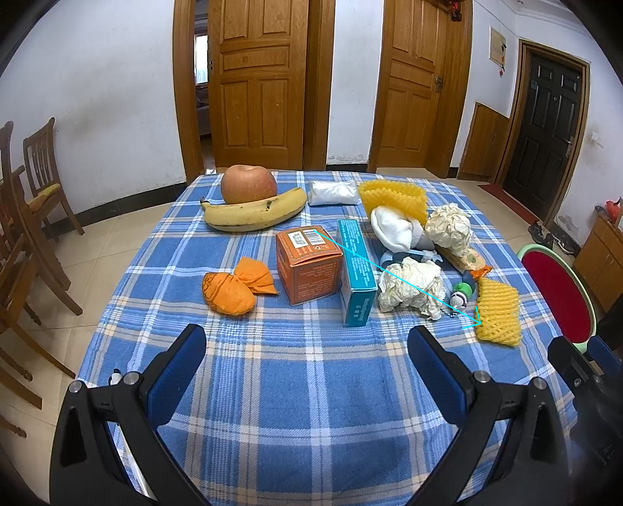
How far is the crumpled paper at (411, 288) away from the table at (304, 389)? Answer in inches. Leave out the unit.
4.5
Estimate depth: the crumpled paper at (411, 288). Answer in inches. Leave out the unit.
7.2
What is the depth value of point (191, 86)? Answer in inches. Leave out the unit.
41.6
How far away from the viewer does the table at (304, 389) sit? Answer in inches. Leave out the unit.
5.9
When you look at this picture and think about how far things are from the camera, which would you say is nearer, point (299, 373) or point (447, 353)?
point (447, 353)
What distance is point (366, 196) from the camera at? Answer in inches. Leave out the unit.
9.9
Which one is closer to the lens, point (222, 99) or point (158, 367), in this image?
point (158, 367)
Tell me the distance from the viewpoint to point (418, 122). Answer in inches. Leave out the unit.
71.2
